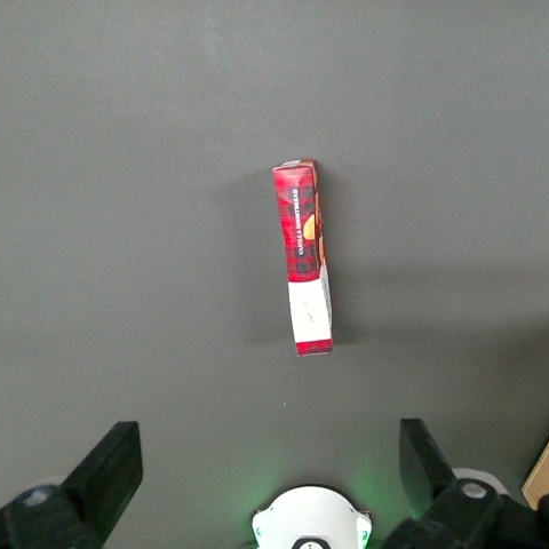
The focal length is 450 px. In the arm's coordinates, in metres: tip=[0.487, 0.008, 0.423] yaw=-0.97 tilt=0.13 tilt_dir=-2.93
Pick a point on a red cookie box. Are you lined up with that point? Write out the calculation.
Red cookie box: at (305, 259)
Where the gripper would land: (300, 244)
Error right in the picture ≈ 0.006 m
Error up in the picture ≈ -0.016 m
Picture right, in the arm's axes = (cos(yaw), sin(yaw)) = (cos(-0.97), sin(-0.97)) = (0.565, -0.825)
Picture up, in the arm's axes = (-sin(yaw), cos(yaw)) = (0.825, 0.565)
Move = error right × picture right + error up × picture up = 0.006 × (0.565, -0.825) + (-0.016) × (0.825, 0.565) = (-0.010, -0.014) m
New position = tip + move = (0.487, 0.008) + (-0.010, -0.014) = (0.477, -0.006) m
Distance to move = √((-0.010)² + (-0.014)²) = 0.017 m
Lined up (within 0.02 m)? 0.017 < 0.02, so yes
